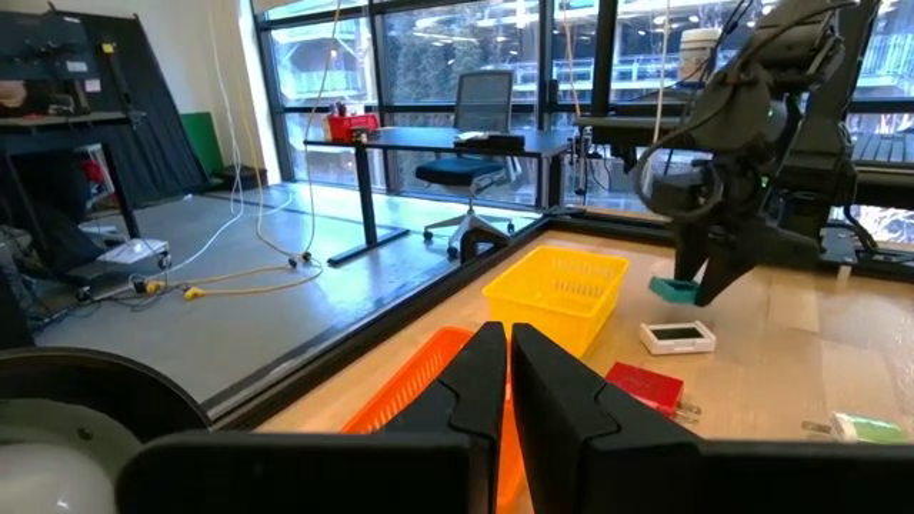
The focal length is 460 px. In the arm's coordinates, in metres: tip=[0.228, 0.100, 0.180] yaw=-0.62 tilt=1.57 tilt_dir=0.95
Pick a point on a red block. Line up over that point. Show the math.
Red block: at (654, 387)
Where the gripper would land: below the image
Error right in the image ~ 0.138 m
Error up in the image ~ 0.208 m
Image right, in the arm's axes = (cos(yaw), sin(yaw)) = (cos(-0.62), sin(-0.62)) = (0.814, -0.581)
Image up, in the arm's axes = (-sin(yaw), cos(yaw)) = (0.581, 0.814)
Move = error right * image right + error up * image up = 0.138 * (0.814, -0.581) + 0.208 * (0.581, 0.814) = (0.233, 0.089) m
New position = tip + move = (0.228, 0.100) + (0.233, 0.089) = (0.461, 0.189) m
Distance to move = sqrt(0.233**2 + 0.089**2) = 0.249 m
Lined up to begin with (within 0.02 m)? 0.249 >= 0.02, so no
